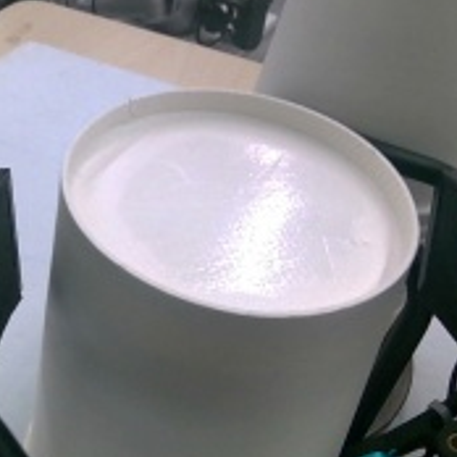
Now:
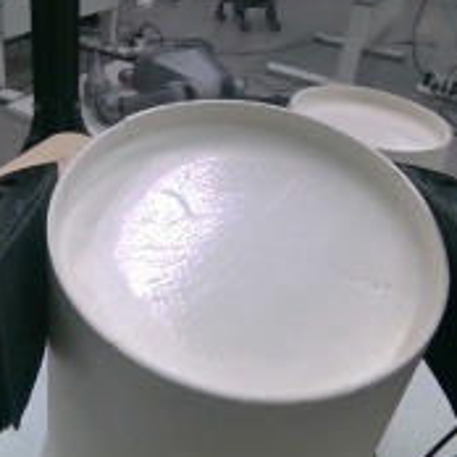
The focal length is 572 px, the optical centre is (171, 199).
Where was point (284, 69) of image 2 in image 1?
out of view
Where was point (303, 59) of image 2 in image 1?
out of view
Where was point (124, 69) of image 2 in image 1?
out of view
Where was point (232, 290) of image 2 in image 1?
moved
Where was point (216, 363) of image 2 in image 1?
moved
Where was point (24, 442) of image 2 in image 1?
out of view
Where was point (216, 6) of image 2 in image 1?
out of view
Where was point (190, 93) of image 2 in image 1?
out of view
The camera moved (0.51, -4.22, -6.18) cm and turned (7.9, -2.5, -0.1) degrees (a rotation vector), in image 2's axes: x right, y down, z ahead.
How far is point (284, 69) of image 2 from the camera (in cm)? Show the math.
Same point in image 1: out of view, so can't triangulate
Depth ≈ 266.7 cm
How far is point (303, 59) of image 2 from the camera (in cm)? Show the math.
Same point in image 1: out of view, so can't triangulate
Depth ≈ 286.3 cm
